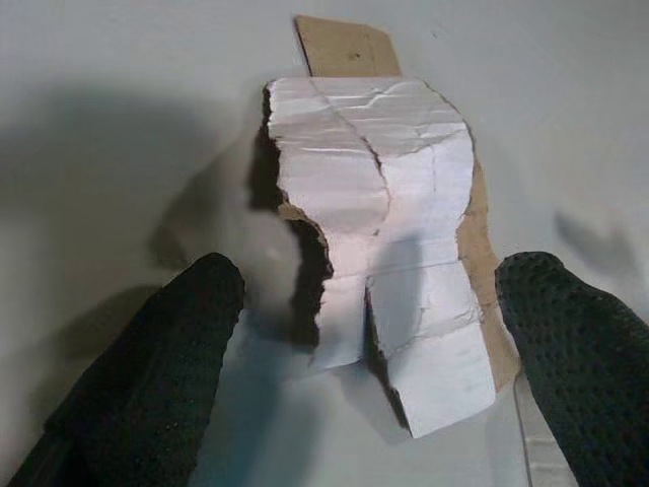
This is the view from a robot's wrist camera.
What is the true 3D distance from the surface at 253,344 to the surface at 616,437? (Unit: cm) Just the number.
8.1
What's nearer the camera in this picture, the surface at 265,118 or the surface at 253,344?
surface at 253,344
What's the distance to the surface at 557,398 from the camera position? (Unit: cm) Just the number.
7.6
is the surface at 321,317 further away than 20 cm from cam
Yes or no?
no
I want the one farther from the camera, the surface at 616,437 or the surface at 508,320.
surface at 508,320
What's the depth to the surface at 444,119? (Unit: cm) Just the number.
14.3
